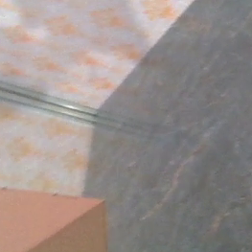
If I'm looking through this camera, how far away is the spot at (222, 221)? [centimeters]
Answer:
34.7 cm
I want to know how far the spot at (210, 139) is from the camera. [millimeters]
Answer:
408 mm
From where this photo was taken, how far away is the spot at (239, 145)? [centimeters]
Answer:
35.5 cm
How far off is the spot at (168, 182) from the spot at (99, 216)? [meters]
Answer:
0.246 m
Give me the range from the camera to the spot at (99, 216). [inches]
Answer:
9.6 in
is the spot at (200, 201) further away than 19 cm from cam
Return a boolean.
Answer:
True
